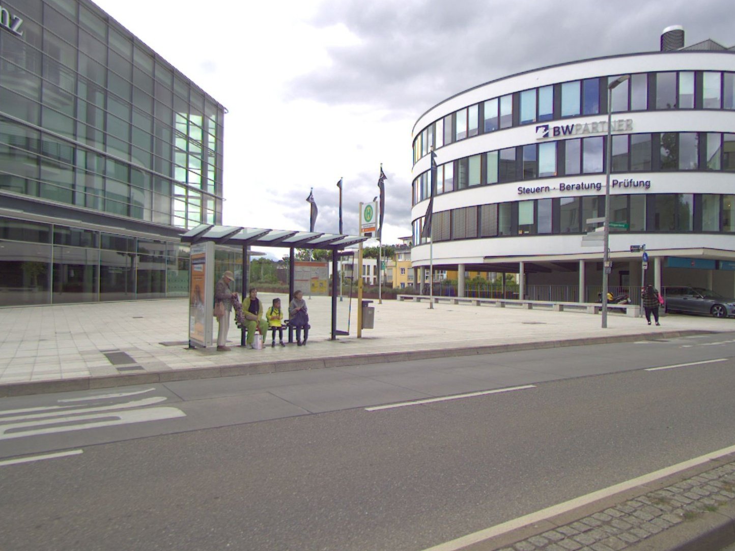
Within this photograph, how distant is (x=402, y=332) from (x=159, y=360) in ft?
23.0

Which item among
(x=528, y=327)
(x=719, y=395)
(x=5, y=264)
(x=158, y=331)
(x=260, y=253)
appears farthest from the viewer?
(x=260, y=253)

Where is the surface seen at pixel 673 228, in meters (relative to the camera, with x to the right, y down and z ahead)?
(18.80, -2.79, 31.75)

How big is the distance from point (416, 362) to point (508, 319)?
35.2 feet

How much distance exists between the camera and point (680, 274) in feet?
113

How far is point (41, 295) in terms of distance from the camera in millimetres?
24927

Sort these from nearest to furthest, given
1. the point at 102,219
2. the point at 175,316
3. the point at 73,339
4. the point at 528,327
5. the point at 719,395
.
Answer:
the point at 719,395, the point at 73,339, the point at 528,327, the point at 175,316, the point at 102,219

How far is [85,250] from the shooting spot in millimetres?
51383

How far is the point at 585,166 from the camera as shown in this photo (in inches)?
1453

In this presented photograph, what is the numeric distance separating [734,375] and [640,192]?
89.5 feet

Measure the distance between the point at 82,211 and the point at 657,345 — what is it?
27902mm

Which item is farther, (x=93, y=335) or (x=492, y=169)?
(x=492, y=169)

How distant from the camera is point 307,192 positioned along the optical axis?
4210 cm

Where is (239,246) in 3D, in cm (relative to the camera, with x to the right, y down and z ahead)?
(-299, -65, 1158)

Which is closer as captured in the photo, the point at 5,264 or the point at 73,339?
the point at 73,339

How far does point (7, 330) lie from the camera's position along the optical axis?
1401cm

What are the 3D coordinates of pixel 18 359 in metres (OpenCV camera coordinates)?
(-6.11, 1.42, 8.51)

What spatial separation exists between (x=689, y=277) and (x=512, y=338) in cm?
2787

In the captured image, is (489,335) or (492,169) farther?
(492,169)

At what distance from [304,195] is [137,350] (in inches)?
1295

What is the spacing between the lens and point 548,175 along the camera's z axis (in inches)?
1333

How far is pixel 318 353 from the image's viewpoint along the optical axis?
9.65 metres

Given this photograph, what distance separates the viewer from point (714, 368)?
9115 mm
